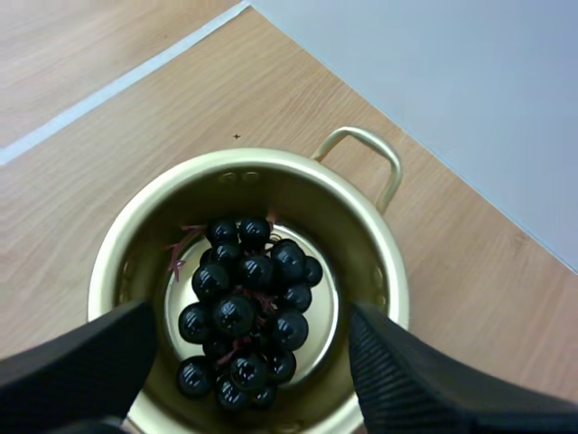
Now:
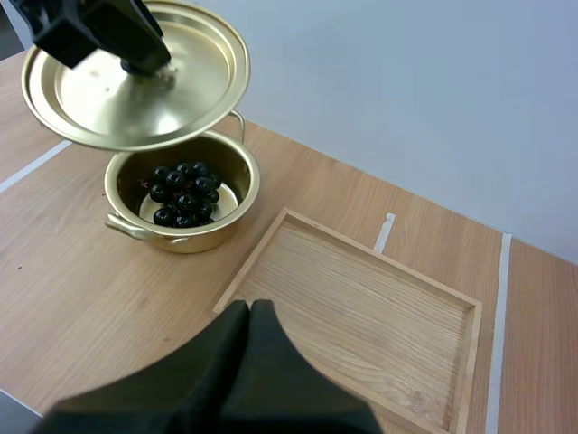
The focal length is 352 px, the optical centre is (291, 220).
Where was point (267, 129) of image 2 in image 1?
[417, 143]
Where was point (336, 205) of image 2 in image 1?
[512, 342]
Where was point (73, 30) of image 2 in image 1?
moved
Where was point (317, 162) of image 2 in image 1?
[493, 234]
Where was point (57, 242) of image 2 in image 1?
[20, 324]
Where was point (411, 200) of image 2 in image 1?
out of view
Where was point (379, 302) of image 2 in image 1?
out of view
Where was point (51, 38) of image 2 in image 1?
moved
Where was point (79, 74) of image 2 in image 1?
out of view
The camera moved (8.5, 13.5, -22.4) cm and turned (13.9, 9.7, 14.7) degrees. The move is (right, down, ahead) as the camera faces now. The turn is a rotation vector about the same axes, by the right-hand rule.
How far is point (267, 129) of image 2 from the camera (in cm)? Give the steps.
Same point in image 1: (417, 143)
Lens distortion: small
With the camera's turn undone = (417, 143) rotated by (-13.9, -9.7, -14.7) degrees = (339, 210)
Shift in y = 210 - 129 = 81 px
Pixels from centre = 210 - 220 = -10 px
Depth = (focal length * move down - pixels from centre * move ahead) / shift = (352 * 13.5 - (-10) * (-22.4)) / 81 = (4752 - 224) / 81 = 4528 / 81 = 55.9 cm
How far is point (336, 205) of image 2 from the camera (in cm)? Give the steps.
Same point in image 1: (512, 342)
Lens distortion: small
With the camera's turn undone = (512, 342) rotated by (-13.9, -9.7, -14.7) degrees = (486, 374)
Shift in y = 374 - 205 = 169 px
Pixels from centre = 374 - 220 = 154 px
Depth = (focal length * move down - pixels from centre * move ahead) / shift = (352 * 13.5 - 154 * (-22.4)) / 169 = (4752 - (-3449.6)) / 169 = 8201.6 / 169 = 48.5 cm
